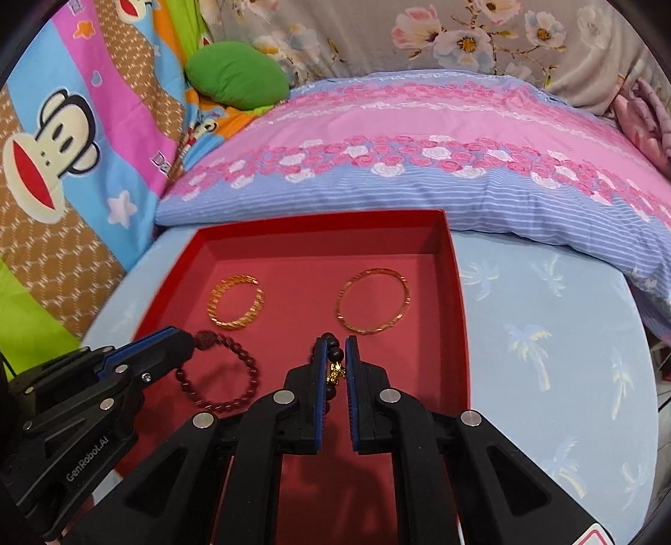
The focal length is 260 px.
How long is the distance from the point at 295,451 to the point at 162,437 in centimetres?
17.8

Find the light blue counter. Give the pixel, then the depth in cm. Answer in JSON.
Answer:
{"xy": [546, 357], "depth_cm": 13.3}

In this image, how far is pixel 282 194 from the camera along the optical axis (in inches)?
11.14

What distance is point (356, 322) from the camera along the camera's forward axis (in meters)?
0.192

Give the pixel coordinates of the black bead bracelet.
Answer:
(334, 365)

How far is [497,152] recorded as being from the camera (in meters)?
0.270

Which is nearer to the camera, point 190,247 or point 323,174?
point 190,247

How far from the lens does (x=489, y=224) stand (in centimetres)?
21.0

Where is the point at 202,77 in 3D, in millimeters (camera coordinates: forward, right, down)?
(504, -369, -549)

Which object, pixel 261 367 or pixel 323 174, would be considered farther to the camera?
pixel 323 174

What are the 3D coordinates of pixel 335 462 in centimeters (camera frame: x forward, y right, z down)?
(12.7, 0.0, 11.4)

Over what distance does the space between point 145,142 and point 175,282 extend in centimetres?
35.4

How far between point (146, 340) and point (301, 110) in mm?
637

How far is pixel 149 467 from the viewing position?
40 millimetres

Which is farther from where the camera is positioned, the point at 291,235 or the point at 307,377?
the point at 291,235

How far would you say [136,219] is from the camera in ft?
1.102

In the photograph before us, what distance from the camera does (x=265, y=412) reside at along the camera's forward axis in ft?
0.228

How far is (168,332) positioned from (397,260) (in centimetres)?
18.3

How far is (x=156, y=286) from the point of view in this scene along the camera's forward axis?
286mm
